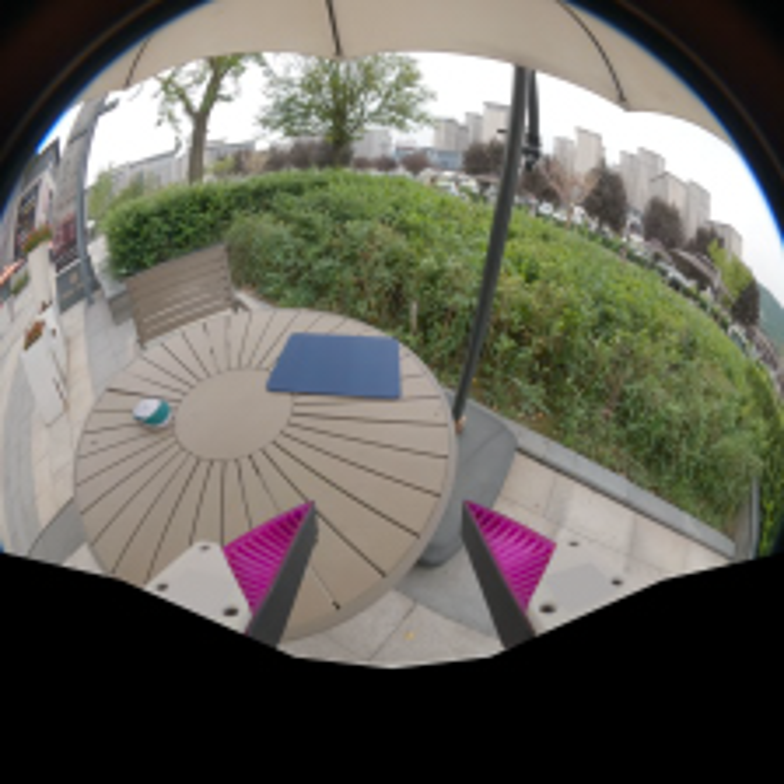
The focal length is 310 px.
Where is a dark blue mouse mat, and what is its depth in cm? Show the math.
Pixel: (337, 365)
Edges: (279, 361), (398, 369)
Span in pixels = √((398 − 279)² + (369 − 361)²) = 119 px
Physical span ≈ 24.3 cm
Distance from the camera = focal length × physical span / span in pixels = 310 × 24.3 / 119 = 63.3 cm
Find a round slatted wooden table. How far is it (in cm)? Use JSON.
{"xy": [246, 456], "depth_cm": 41.8}
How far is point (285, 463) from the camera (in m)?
0.419
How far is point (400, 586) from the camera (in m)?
0.885
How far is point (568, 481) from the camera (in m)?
1.323
